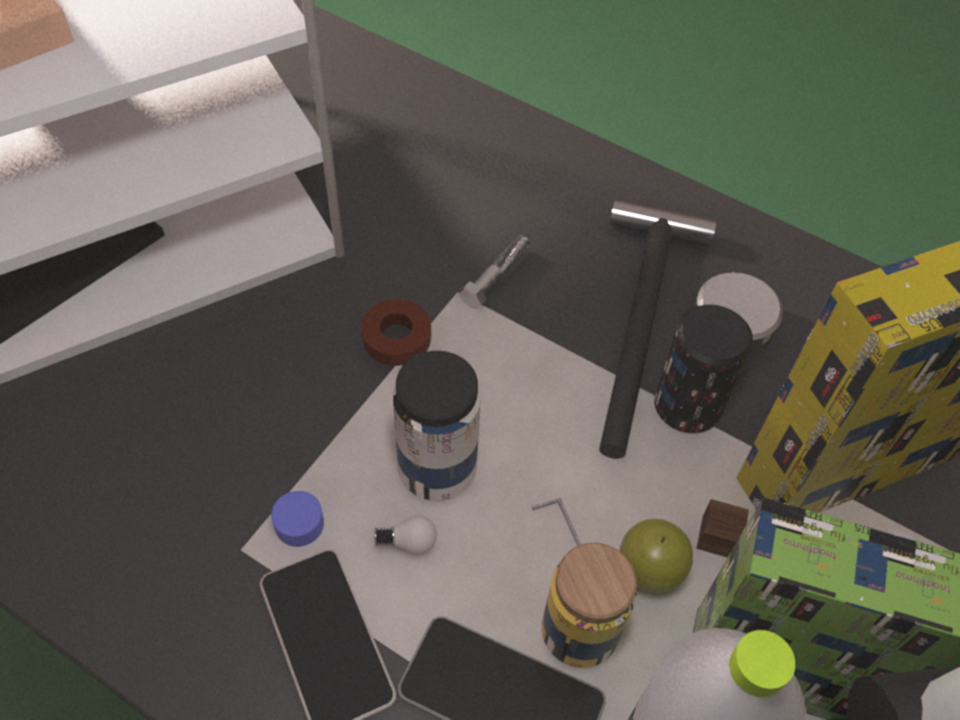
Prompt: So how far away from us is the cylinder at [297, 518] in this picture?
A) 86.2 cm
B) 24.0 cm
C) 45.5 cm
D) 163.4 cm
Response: A) 86.2 cm

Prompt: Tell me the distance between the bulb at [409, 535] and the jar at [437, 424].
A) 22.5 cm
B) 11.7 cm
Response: B) 11.7 cm

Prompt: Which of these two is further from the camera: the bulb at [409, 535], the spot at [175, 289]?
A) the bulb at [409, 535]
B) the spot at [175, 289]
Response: B) the spot at [175, 289]

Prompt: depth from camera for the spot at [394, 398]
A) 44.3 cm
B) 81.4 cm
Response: B) 81.4 cm

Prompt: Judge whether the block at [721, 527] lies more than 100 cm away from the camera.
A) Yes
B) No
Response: B) No

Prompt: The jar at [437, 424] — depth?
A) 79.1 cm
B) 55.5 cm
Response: A) 79.1 cm

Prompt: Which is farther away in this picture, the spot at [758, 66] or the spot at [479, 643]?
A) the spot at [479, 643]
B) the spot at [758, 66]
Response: B) the spot at [758, 66]

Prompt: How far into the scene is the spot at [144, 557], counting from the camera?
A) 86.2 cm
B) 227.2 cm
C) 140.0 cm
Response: A) 86.2 cm

